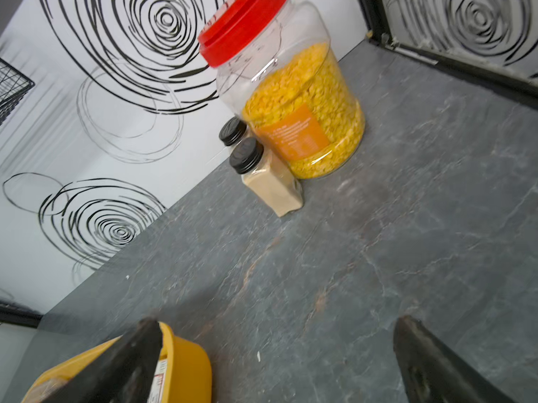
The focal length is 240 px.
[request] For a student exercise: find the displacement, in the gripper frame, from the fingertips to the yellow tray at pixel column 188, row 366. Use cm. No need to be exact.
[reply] left by 9 centimetres, then down by 16 centimetres, then forward by 8 centimetres
